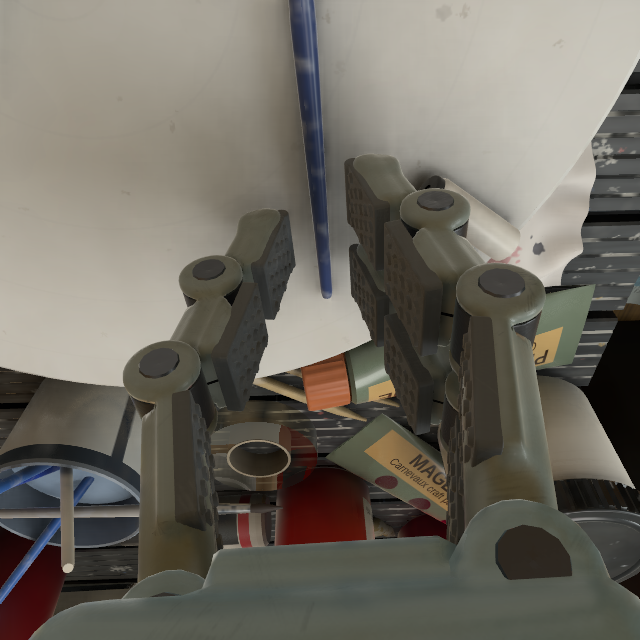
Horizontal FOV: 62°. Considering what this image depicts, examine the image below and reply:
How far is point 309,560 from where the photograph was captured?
6.1 centimetres

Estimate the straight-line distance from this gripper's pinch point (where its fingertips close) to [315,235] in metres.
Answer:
0.02

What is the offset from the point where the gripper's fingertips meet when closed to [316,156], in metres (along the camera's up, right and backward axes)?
(0.026, -0.001, -0.002)

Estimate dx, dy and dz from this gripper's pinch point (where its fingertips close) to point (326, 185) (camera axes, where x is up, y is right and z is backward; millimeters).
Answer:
(21, 2, -13)

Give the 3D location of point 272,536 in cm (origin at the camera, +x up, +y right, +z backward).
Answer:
(-16.8, -3.7, -41.1)

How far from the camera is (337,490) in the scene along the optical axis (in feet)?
1.10

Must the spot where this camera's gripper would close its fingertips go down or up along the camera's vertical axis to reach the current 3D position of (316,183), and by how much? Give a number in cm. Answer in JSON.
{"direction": "up", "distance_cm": 2.0}

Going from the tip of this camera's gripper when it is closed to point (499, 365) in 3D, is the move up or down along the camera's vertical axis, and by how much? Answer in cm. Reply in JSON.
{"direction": "down", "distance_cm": 2.6}

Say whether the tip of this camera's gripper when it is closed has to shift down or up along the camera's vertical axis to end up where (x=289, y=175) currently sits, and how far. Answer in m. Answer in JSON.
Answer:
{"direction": "up", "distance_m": 0.023}

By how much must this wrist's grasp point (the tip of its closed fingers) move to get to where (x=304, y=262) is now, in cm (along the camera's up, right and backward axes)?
(0.0, -0.5, -3.1)

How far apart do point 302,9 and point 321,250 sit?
0.07 m

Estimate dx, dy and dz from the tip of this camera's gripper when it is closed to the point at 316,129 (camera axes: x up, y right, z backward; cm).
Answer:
(3.1, -0.1, 0.3)

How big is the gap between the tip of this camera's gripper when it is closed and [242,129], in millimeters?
39

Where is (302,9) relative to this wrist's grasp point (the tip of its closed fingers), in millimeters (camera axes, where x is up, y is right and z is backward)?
(52, -4, 22)

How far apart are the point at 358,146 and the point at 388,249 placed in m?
0.05

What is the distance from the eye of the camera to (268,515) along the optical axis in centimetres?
36.5

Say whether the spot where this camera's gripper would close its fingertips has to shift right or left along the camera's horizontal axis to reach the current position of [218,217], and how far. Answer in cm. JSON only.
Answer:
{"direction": "left", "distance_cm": 3.1}

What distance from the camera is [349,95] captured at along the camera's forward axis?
0.462ft

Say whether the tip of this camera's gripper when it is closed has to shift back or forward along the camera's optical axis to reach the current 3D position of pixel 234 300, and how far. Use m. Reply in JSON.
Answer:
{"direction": "back", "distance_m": 0.020}
